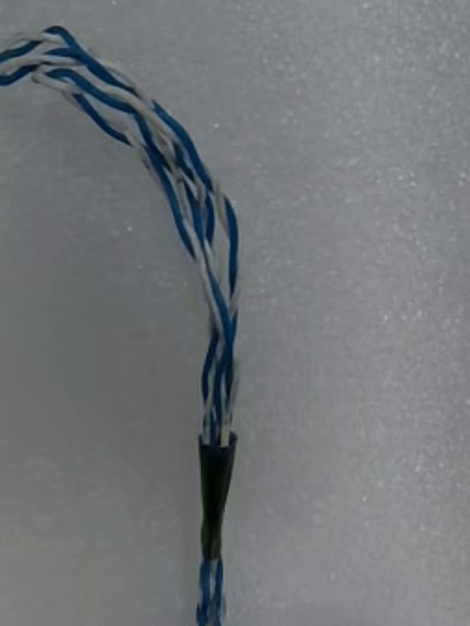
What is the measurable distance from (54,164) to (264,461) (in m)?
0.06

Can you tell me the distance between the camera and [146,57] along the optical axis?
0.339 ft

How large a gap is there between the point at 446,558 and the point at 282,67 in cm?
8.8

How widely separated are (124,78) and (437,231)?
53 millimetres

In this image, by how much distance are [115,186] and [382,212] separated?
4.1 centimetres

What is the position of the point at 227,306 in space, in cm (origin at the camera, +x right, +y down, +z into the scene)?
(-0.1, -0.1, 11.4)

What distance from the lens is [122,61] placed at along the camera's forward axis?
4.06 inches

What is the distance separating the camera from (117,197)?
0.11 metres

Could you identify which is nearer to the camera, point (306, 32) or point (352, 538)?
point (306, 32)

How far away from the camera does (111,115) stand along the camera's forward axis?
4.13 inches

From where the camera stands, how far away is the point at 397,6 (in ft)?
0.34

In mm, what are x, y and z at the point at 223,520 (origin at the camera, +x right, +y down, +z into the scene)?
(-2, 35, 124)

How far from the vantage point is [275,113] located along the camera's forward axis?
0.352 ft

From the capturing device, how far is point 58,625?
0.414 ft

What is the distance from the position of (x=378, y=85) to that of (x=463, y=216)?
0.95 inches

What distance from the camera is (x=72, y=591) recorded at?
0.12 metres

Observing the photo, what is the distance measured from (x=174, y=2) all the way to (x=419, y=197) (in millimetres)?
46

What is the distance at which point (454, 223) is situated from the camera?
0.376 ft

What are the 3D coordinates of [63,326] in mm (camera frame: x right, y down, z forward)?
(-27, 2, 112)
